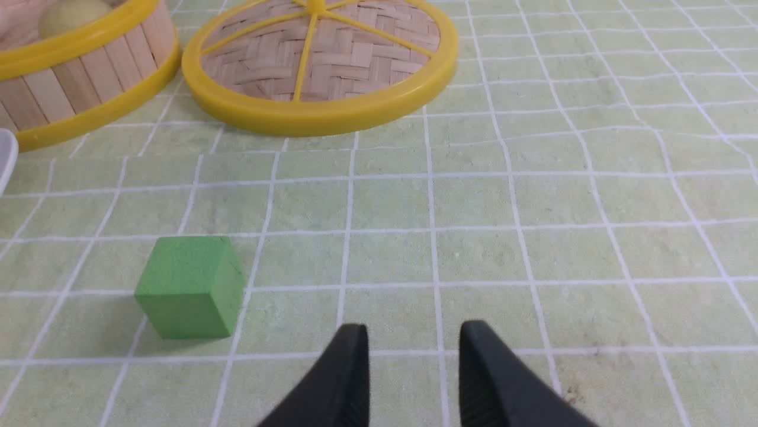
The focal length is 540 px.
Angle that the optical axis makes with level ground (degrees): 43
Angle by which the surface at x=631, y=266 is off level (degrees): 0
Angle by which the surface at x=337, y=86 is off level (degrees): 17
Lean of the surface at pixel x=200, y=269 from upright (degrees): 89
